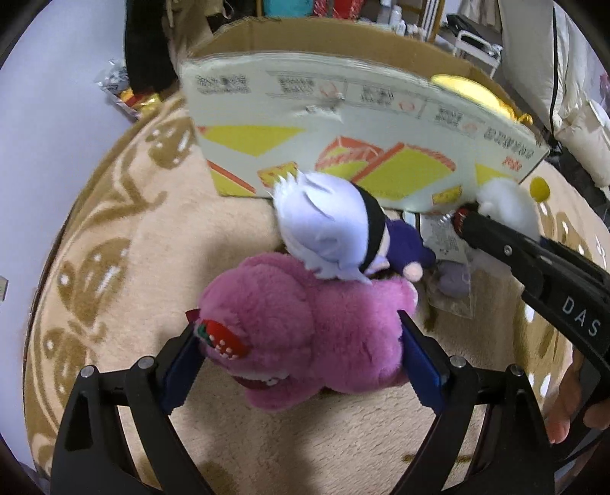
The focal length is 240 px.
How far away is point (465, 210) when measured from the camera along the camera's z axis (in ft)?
0.40

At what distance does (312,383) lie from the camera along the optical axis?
0.09 metres

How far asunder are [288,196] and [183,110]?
0.923 feet

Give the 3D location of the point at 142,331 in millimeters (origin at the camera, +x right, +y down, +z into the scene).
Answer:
(-114, 59, 133)

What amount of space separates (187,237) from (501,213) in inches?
8.29

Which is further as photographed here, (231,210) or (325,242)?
(231,210)

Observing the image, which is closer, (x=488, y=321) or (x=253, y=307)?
(x=253, y=307)

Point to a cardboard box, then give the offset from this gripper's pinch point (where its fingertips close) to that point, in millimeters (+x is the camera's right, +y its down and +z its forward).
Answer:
[343, 125], offset (22, -99, -21)

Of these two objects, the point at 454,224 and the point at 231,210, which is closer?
the point at 454,224

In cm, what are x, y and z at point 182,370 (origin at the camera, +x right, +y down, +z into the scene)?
(-4.4, 4.5, 7.1)

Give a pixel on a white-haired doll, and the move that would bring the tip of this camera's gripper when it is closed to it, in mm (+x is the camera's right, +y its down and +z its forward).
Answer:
(332, 224), offset (14, -45, -25)

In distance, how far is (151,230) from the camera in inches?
6.62

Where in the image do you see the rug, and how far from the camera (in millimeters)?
(134, 243), 165 millimeters

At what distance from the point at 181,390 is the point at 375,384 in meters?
0.08

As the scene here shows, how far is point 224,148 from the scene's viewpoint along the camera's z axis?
128 millimetres

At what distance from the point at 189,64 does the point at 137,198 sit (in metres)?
0.18

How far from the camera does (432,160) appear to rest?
4.84 inches

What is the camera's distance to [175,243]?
0.16m

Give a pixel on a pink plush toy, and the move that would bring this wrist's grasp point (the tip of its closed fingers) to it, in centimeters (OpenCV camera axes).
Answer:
(305, 339), offset (0.2, -0.1, -4.6)

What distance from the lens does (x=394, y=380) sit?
0.275 ft

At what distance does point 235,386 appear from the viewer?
0.409 feet
